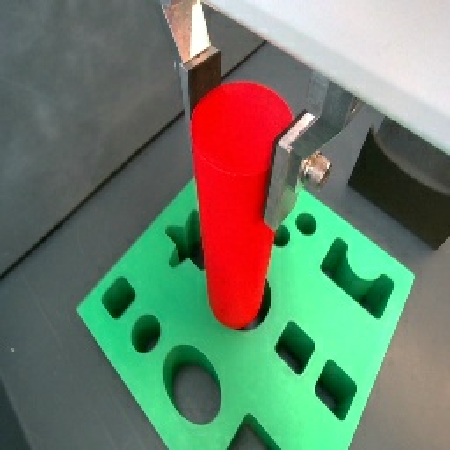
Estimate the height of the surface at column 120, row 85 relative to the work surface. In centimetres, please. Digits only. 6
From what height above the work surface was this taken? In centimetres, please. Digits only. 29
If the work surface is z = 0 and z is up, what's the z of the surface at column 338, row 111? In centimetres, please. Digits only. 23
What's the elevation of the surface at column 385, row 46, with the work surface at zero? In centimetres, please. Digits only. 26
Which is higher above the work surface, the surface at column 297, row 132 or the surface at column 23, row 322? surface at column 297, row 132
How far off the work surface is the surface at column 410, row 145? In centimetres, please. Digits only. 2
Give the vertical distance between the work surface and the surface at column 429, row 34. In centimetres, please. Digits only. 26
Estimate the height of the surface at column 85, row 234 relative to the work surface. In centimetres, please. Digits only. 0
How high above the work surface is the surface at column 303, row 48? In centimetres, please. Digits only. 25
